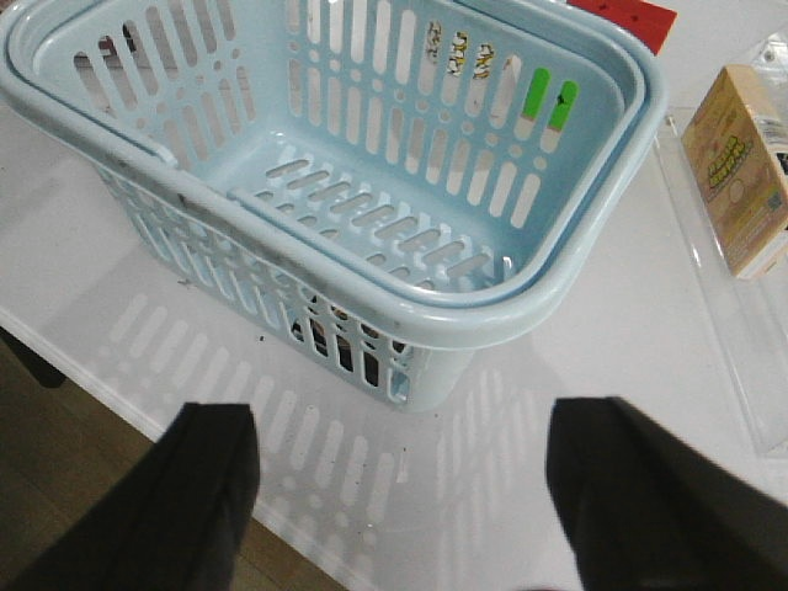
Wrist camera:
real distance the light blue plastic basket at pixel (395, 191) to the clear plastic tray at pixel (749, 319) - 29.0 cm.
